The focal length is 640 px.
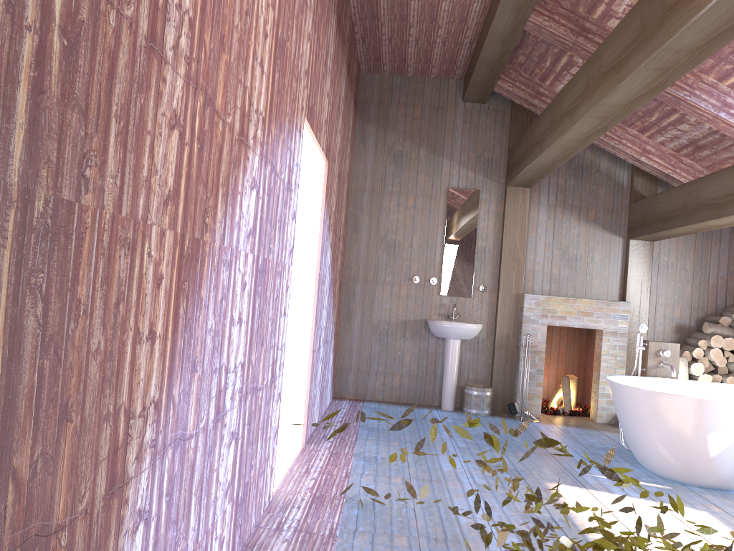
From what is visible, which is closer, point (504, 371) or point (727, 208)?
point (727, 208)

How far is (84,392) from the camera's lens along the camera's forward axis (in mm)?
1241

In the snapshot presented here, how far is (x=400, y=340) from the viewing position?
23.1 feet

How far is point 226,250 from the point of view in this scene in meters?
2.20

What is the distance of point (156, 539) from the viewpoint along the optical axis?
1.72 m

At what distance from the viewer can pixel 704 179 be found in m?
5.33

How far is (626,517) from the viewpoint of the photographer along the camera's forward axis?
3.67 metres

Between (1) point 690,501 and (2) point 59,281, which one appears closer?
(2) point 59,281

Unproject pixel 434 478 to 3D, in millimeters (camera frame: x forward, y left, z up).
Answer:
(4142, -441, -1324)

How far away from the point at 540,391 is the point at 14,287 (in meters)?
6.37

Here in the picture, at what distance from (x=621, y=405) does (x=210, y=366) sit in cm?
366

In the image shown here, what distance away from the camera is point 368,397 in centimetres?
702

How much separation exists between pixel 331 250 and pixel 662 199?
325 centimetres

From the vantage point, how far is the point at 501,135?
7065 millimetres

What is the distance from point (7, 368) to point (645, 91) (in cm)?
366

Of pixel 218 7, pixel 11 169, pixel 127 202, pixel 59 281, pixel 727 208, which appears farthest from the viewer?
pixel 727 208

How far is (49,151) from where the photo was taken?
1.05m

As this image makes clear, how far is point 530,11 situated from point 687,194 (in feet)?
7.30

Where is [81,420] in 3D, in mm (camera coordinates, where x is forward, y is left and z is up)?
(1235, 555, -282)

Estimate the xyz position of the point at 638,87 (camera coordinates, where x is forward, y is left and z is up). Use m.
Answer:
(3.62, -1.54, 1.07)

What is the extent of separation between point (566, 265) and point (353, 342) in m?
2.50

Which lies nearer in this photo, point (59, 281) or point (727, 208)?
point (59, 281)

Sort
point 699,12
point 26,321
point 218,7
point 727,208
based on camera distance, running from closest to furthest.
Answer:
point 26,321 < point 218,7 < point 699,12 < point 727,208
